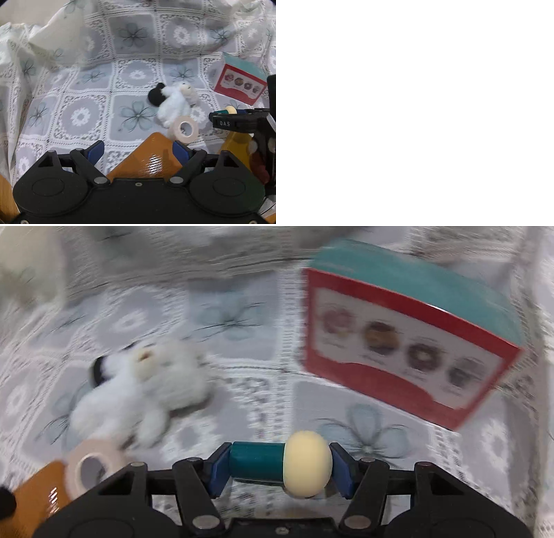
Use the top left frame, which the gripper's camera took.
Quick one: depth of the white plush sheep located at column 178, row 101? -> 227 mm from the camera.
Tell me how much more distant the beige tape roll located at column 185, row 129 is than the orange case located at column 152, row 163. -> The gap is 32 mm.
Report the point-to-point distance between the white plush sheep located at column 178, row 101 and the orange case located at column 152, row 163. -> Looks like 119 mm.
whats closer to the camera pixel column 191, row 162 or pixel column 111, row 26 -> Pixel column 191, row 162 is in front.
